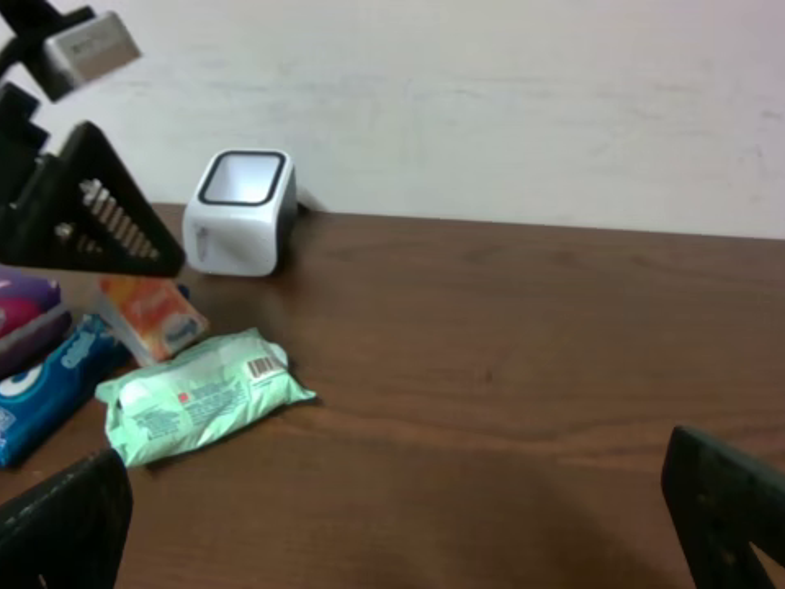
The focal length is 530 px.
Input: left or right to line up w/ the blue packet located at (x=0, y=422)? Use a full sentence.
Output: The blue packet located at (x=0, y=422) is positioned to the gripper's left.
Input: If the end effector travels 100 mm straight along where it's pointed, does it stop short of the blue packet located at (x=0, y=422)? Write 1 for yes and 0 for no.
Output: 1
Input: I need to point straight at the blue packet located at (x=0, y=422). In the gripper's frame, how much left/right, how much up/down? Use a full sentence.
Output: To line the gripper up with the blue packet located at (x=0, y=422) in its own frame, it should move 221 mm left and 123 mm down.
